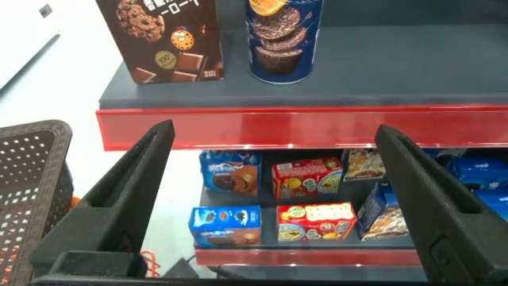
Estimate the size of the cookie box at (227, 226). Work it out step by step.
True size ≈ 12.9 cm
Endpoints: (190, 228), (260, 225)
Apparent size = √((260 − 190)² + (228 − 225)²) = 70 px
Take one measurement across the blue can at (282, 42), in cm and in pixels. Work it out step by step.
True size ≈ 5.9 cm
Endpoints: (248, 42), (316, 42)
Apparent size = 316 − 248 = 68 px
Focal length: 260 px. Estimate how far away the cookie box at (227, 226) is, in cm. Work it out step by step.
Depth = focal length × true size / apparent size = 260 × 12.9 / 70 = 47.9 cm
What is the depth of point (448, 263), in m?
0.077
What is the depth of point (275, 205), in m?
0.565
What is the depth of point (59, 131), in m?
0.291
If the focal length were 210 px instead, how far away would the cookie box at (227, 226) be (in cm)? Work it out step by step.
Depth = focal length × true size / apparent size = 210 × 12.9 / 70 = 38.7 cm
